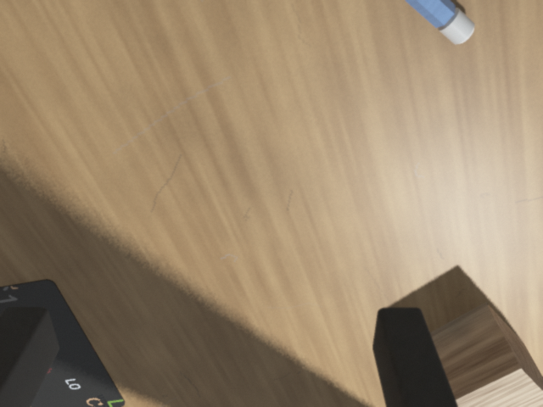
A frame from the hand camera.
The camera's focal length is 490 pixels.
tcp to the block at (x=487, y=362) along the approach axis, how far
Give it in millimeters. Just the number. 71
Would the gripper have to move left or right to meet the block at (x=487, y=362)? right
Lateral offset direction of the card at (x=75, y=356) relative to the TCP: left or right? left
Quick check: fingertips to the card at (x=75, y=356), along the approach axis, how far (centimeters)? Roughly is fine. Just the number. 10
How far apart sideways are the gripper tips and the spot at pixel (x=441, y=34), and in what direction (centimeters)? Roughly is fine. right by 6
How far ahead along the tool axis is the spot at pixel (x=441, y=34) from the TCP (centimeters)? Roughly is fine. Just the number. 9
